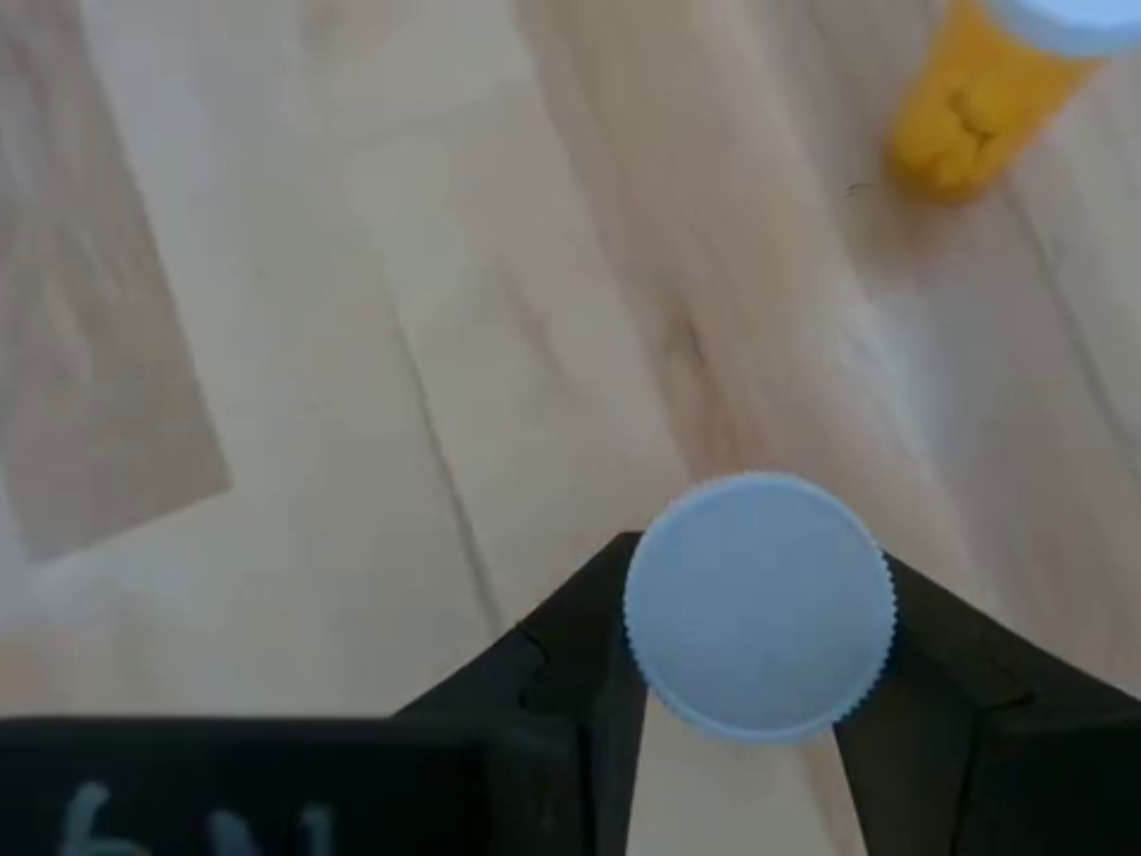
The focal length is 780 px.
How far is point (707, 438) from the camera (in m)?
0.149
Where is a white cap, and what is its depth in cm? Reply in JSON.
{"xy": [757, 593], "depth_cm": 7.7}
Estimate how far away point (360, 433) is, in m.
0.155
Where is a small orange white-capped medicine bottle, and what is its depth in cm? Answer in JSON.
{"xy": [1020, 48], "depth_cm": 9.6}
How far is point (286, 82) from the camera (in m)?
0.162
